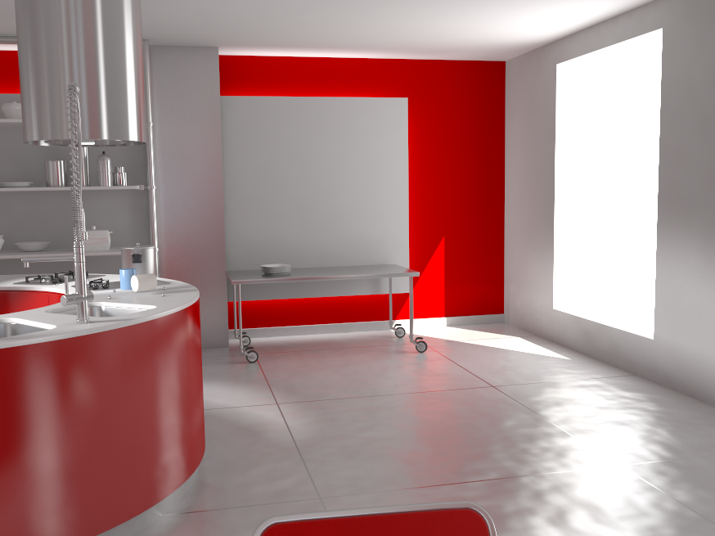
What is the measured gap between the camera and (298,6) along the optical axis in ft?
16.0

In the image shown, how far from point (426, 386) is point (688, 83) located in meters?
2.59

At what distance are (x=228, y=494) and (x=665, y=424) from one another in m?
2.53

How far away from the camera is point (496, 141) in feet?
23.7

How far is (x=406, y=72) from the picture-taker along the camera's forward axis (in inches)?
273

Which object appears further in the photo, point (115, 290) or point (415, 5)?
point (415, 5)

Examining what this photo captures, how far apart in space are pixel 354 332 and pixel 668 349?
298 cm

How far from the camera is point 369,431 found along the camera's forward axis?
4130 mm

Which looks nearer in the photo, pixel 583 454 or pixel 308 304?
pixel 583 454

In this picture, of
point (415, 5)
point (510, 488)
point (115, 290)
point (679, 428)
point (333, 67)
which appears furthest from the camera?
point (333, 67)

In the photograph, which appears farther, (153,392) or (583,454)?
(583,454)

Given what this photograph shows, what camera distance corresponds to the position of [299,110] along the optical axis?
643cm

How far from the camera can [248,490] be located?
333 centimetres

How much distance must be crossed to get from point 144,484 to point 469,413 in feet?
7.16

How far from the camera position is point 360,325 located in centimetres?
705

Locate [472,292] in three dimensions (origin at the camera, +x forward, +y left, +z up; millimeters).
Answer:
(7315, -1154, -247)

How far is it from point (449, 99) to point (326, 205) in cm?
166

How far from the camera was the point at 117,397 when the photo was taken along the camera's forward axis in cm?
276

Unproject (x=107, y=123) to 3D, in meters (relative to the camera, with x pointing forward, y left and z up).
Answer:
(3.73, 1.29, 0.75)

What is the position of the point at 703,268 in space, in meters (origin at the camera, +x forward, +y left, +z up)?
(4.56, -2.16, 0.00)

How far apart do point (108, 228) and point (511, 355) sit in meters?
3.55

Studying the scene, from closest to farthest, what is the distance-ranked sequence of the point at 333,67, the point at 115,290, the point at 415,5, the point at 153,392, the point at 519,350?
the point at 153,392 → the point at 115,290 → the point at 415,5 → the point at 519,350 → the point at 333,67

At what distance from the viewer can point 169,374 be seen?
305cm
